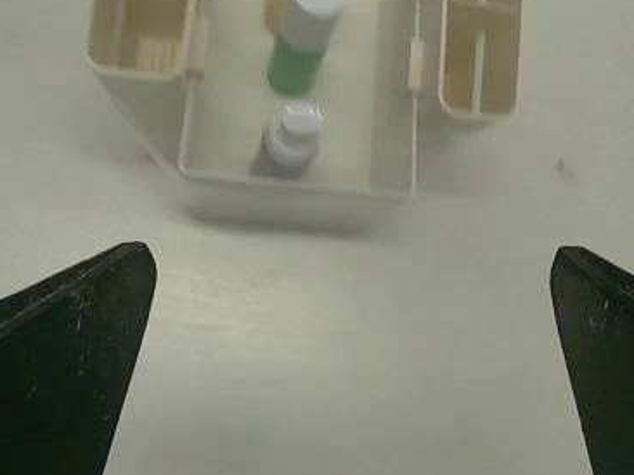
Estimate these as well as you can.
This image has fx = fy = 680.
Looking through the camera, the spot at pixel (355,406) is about 42.2 centimeters away.
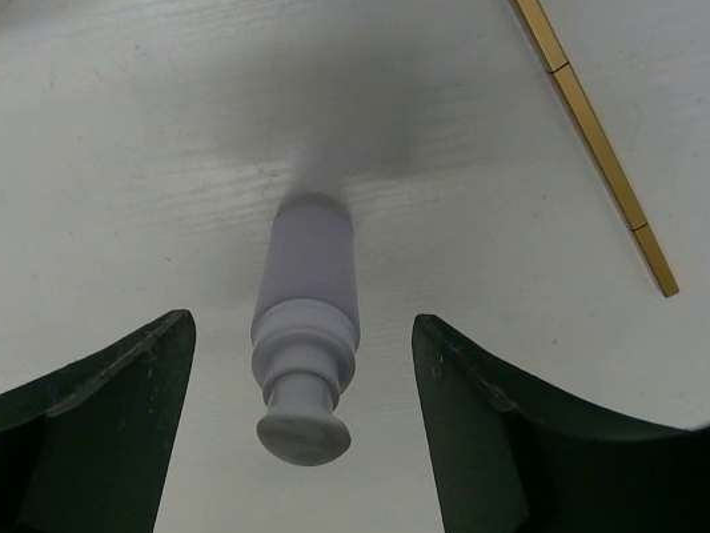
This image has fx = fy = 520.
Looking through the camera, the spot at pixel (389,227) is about 20.6 centimeters away.
